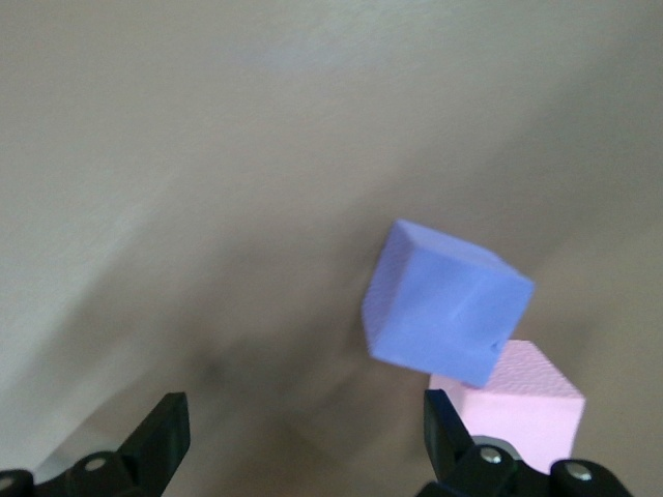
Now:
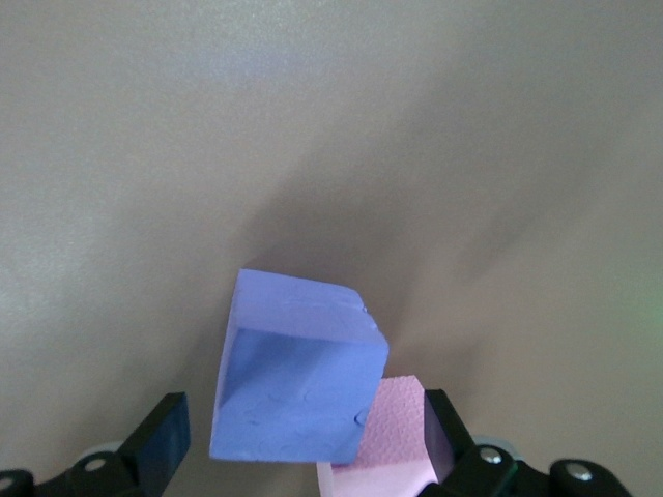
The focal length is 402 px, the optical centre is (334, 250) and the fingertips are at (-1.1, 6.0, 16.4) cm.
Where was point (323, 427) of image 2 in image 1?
[466, 348]
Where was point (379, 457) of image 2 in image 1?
[506, 389]
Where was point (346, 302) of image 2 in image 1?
[488, 255]
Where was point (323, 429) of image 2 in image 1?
[466, 350]
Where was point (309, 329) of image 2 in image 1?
[470, 260]
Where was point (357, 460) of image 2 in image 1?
[487, 387]
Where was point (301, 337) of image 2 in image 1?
[464, 262]
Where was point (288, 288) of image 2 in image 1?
[438, 238]
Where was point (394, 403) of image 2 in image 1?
[514, 356]
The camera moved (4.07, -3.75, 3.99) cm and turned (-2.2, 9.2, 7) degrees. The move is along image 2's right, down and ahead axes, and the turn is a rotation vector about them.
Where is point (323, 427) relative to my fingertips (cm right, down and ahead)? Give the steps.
Same point in image 1: (466, 348)
Lens distortion: small
With the camera's turn undone = (466, 348) rotated by (2.2, -9.2, -7) degrees = (406, 316)
Shift in y = 316 - 427 = -111 px
Pixels from centre = 316 - 250 = 66 px
Depth = (focal length * move down - pixels from centre * move ahead) / shift = (402 * (-3.75) - 66 * 3.99) / (-111) = (-1507.5 - 263.34) / (-111) = -1770.84 / (-111) = 16.0 cm
Right of the camera = (x - centre x) * depth / focal length = (323 - 334) * 16.0 / 402 = -0.4 cm
Down from the camera = (y - centre y) * depth / focal length = (427 - 250) * 16.0 / 402 = 7.0 cm
From the fingertips = (right, down, depth) - fingertips = (-0.4, 7.0, 16.0) - (-1.1, 6.0, 16.4) = (0.7, 1.0, -0.4) cm
Between the fingers? maybe
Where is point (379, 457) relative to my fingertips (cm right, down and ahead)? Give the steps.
Same point in image 1: (506, 389)
Lens distortion: small
With the camera's turn undone = (506, 389) rotated by (2.2, -9.2, -7) degrees = (446, 348)
Shift in y = 348 - 457 = -109 px
Pixels from centre = 348 - 250 = 98 px
Depth = (focal length * move down - pixels from centre * move ahead) / shift = (402 * (-3.75) - 98 * 3.99) / (-109) = (-1507.5 - 391.02) / (-109) = -1898.52 / (-109) = 17.4 cm
Right of the camera = (x - centre x) * depth / focal length = (379 - 334) * 17.4 / 402 = 1.9 cm
Down from the camera = (y - centre y) * depth / focal length = (457 - 250) * 17.4 / 402 = 9.0 cm
From the fingertips = (right, down, depth) - fingertips = (1.9, 9.0, 17.4) - (-1.1, 6.0, 16.4) = (3.0, 3.0, 1.0) cm
Between the fingers? no
